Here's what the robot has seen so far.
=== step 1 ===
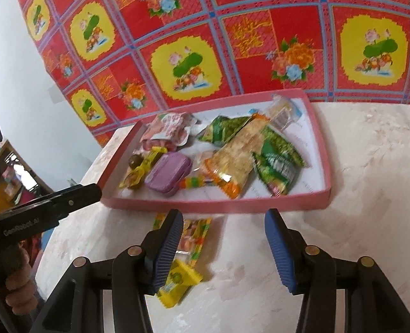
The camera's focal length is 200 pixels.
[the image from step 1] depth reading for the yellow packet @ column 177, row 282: 139 millimeters.
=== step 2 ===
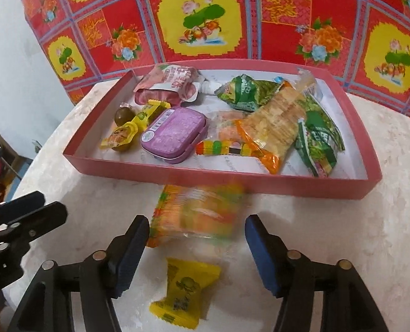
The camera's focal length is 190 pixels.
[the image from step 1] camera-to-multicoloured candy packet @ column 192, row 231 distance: 168 millimeters.
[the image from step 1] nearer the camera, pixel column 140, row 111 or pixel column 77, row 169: Pixel column 140, row 111.
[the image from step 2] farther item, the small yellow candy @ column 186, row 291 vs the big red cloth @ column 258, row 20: The big red cloth.
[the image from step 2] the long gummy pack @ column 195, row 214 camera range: 112 millimeters.
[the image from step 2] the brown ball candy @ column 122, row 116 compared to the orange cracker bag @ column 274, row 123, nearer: The orange cracker bag.
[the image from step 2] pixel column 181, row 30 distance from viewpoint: 213 millimeters.
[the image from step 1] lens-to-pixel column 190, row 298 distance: 140 millimeters.
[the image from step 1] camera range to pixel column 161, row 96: 338 millimeters.
